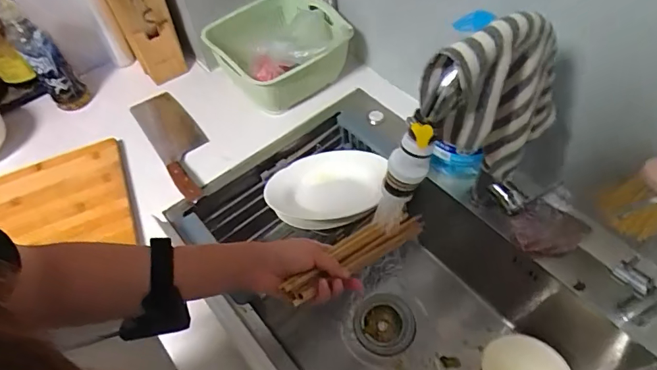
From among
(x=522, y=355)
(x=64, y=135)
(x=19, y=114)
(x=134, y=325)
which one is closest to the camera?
(x=134, y=325)

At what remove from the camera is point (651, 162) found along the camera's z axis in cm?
50.5

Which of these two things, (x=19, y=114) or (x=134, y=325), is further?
(x=19, y=114)

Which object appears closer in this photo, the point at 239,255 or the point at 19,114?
the point at 239,255

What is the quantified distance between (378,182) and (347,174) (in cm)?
6.3

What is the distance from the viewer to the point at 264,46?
2.605 ft

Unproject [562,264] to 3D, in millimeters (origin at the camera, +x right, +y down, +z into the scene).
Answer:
(341, 116, 639)

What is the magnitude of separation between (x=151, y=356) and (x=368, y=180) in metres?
0.44

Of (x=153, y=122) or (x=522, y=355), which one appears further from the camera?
(x=153, y=122)

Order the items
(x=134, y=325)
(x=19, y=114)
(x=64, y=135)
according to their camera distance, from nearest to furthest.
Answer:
(x=134, y=325) → (x=19, y=114) → (x=64, y=135)

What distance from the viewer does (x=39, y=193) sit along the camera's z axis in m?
0.75

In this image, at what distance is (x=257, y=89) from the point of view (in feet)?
2.82

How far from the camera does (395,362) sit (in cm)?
76.6

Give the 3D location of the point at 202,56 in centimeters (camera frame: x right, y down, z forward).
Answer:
(-26.2, -26.6, 91.0)

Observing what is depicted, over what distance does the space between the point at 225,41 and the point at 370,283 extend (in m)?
0.55

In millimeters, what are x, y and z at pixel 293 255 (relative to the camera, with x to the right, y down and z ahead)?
(-39, 79, 493)

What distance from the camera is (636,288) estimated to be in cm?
55.5

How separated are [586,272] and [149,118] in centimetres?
94.0

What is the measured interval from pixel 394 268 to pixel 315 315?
0.607 ft

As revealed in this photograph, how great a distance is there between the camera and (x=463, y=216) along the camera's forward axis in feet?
2.69

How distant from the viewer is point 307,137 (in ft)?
2.80

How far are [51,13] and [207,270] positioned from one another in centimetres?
65.3

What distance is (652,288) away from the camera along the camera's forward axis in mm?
541
